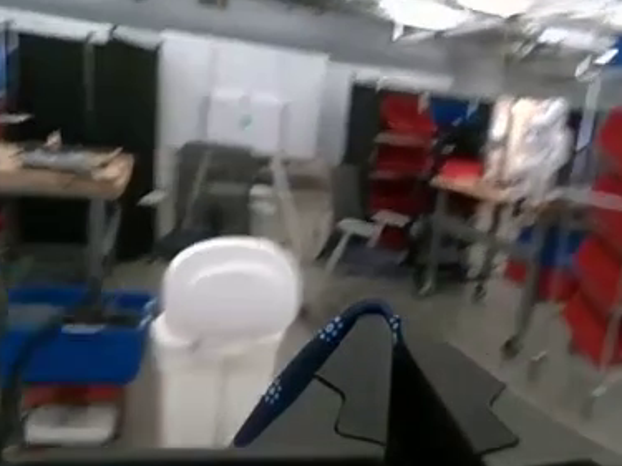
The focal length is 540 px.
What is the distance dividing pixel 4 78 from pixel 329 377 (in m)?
4.521

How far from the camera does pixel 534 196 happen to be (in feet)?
9.930

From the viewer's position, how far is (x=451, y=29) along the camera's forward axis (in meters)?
4.938

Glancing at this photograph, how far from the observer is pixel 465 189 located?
148.72 inches

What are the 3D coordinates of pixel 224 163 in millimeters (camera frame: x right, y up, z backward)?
(-598, 489, -3829)

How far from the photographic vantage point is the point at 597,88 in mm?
2736

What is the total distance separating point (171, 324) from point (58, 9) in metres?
3.817

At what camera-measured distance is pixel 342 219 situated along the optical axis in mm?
3614

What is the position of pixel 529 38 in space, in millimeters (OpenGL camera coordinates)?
(2030, 1795, -4865)

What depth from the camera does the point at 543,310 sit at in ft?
10.565

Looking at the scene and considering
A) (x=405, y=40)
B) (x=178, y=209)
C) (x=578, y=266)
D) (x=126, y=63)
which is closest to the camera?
(x=578, y=266)

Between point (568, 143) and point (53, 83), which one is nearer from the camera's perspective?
point (568, 143)

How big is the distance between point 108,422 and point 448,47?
4361 millimetres

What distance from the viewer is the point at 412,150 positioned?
456.7 cm

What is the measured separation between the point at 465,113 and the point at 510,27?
3.237 ft

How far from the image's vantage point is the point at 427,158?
449.9cm

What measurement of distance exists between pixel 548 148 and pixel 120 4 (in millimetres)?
3635

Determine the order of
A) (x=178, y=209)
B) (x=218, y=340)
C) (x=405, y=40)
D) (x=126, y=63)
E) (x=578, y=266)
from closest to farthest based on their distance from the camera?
(x=218, y=340), (x=578, y=266), (x=178, y=209), (x=126, y=63), (x=405, y=40)

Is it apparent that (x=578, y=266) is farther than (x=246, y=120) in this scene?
No

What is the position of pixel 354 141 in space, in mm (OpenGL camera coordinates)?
(376, 775, -4573)

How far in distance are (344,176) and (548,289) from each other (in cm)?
157.7

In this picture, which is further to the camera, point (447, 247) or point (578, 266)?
point (447, 247)

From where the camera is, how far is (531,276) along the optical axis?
3.146 meters
